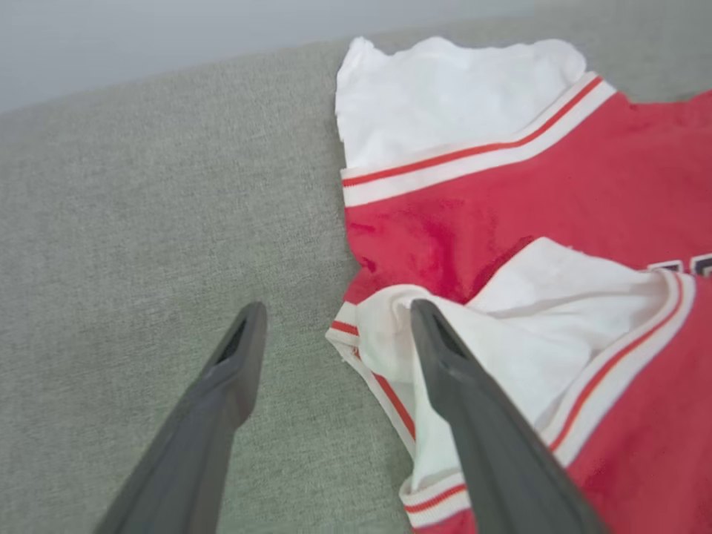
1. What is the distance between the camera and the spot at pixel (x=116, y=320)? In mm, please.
Maybe 174 mm.
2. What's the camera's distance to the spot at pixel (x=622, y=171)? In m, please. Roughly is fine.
I'd estimate 0.19 m.
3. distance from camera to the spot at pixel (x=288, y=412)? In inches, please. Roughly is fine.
Looks like 6 in.
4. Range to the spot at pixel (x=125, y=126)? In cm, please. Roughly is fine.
The camera is 21 cm from the spot at pixel (x=125, y=126).
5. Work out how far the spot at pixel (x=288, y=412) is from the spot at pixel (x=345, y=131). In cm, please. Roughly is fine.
My estimate is 14 cm.
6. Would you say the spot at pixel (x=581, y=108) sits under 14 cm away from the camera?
Nope.
